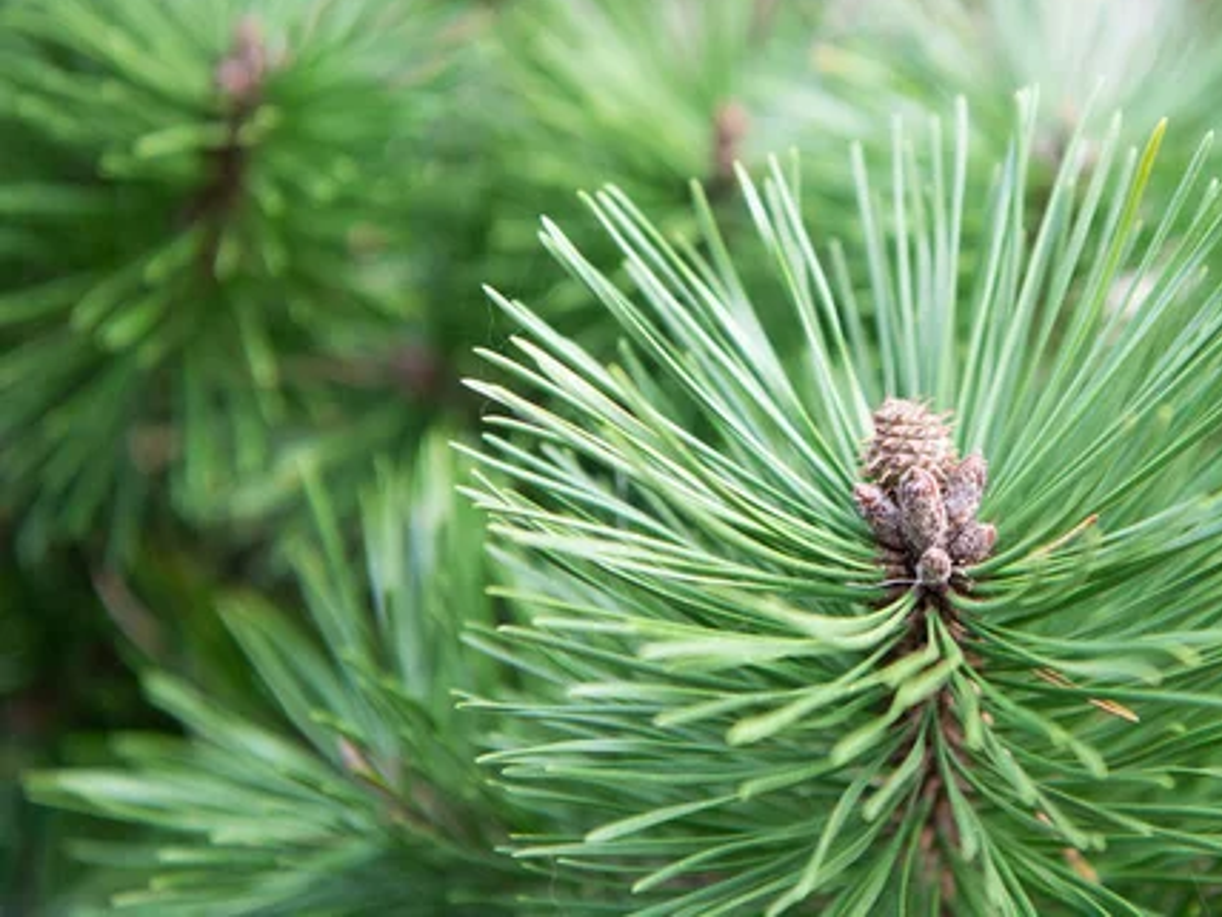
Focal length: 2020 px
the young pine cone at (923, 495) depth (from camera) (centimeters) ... 19
